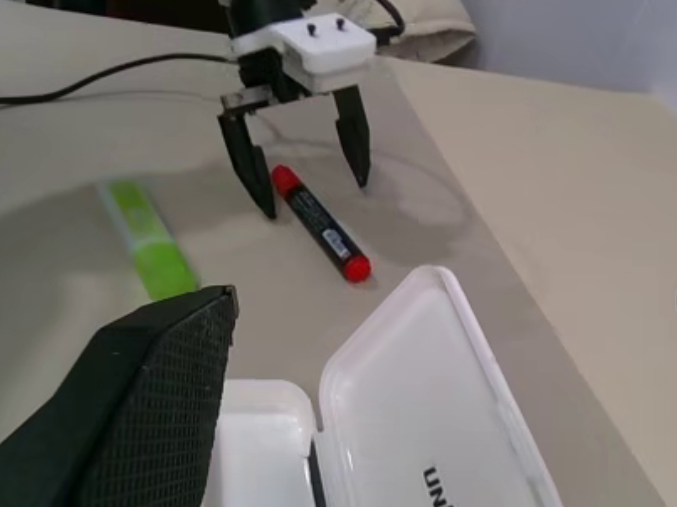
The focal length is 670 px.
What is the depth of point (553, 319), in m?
0.451
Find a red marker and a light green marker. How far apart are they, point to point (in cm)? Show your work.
Red marker: at (355, 266), depth: about 40.8 cm
Light green marker: at (160, 264), depth: about 37.4 cm
Difference across the image: about 10.7 cm
Depth difference = 40.8 - 37.4 = 3.4 cm
Distance = sqrt(difference across the image^2 + depth difference^2) = sqrt(10.7^2 + 3.4^2) = 11.2 cm
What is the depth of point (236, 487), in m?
0.274
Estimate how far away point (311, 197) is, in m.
0.450
